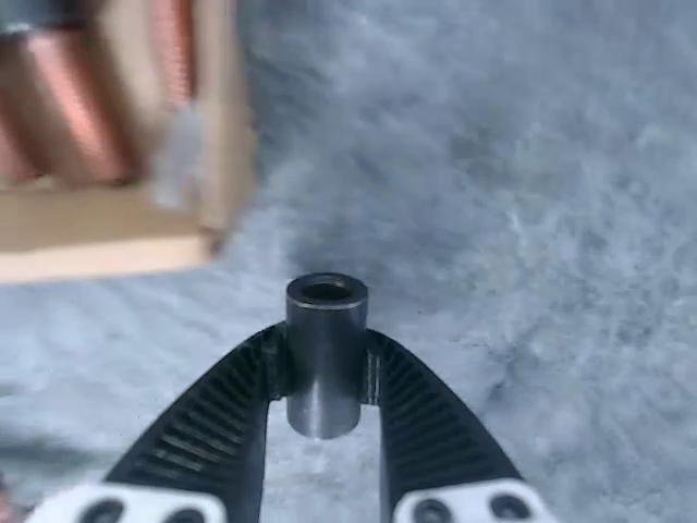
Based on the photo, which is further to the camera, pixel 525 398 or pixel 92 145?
pixel 525 398

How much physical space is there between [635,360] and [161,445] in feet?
0.388

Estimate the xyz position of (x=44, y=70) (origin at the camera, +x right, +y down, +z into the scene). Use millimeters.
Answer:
(-65, -39, 101)

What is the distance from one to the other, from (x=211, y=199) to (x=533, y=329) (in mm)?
90

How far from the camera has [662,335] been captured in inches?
5.11

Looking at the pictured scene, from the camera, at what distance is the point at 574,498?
0.492 ft

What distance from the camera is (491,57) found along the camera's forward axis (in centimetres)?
10.9

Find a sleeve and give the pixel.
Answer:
(325, 360)

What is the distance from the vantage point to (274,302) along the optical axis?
13.1 cm

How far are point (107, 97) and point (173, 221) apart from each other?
4.3 cm

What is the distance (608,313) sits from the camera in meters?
0.128

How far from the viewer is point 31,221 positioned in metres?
0.098

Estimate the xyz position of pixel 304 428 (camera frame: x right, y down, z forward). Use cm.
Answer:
(-1.3, 4.0, 11.7)

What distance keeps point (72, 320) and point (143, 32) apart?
0.255 feet

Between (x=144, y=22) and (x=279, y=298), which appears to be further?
(x=279, y=298)

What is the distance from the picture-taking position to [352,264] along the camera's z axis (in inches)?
4.97

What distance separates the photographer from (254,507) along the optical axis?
3.33 inches
